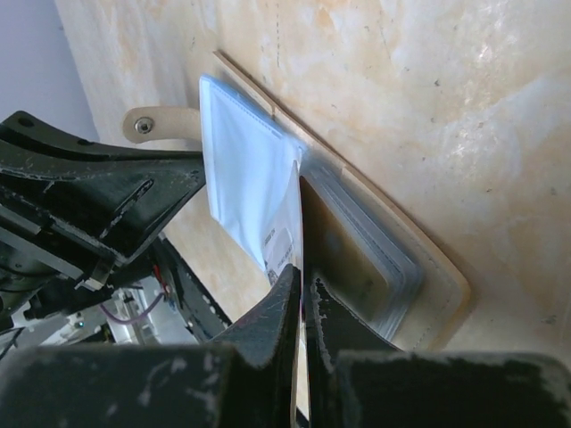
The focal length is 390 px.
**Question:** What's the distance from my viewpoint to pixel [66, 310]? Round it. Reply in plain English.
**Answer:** The range from the camera to pixel [66, 310] is 0.47 meters.

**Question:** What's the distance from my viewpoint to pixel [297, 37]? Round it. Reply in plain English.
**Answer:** The range from the camera to pixel [297, 37] is 0.13 meters.

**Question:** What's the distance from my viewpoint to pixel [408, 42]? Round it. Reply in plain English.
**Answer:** The range from the camera to pixel [408, 42] is 0.10 meters.

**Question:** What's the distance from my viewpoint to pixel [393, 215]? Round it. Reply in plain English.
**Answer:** The range from the camera to pixel [393, 215] is 0.12 meters.

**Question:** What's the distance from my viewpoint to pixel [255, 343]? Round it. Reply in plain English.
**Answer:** The range from the camera to pixel [255, 343] is 0.07 meters.

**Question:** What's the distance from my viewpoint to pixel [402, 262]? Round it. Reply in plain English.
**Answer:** The range from the camera to pixel [402, 262] is 0.12 meters.

